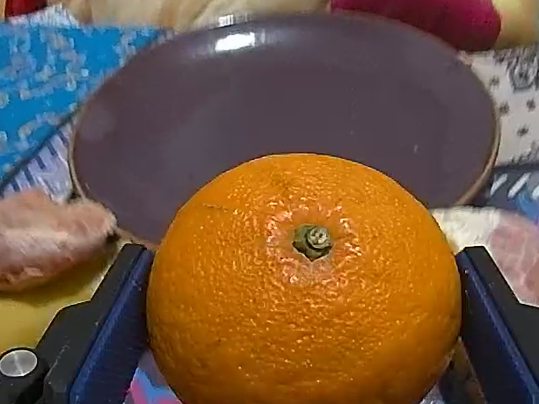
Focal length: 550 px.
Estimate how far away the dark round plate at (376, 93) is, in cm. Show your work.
Real size ≈ 19.2 cm
Edges: (73, 148), (488, 95)
Size in pixels = √((488 - 73)² + (148 - 95)²) = 418 px
Depth = focal length · real size / size in pixels = 550 · 19.2 / 418 = 25.3 cm
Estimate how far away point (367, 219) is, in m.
0.099
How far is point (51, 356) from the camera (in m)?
0.073
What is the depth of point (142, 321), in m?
0.100
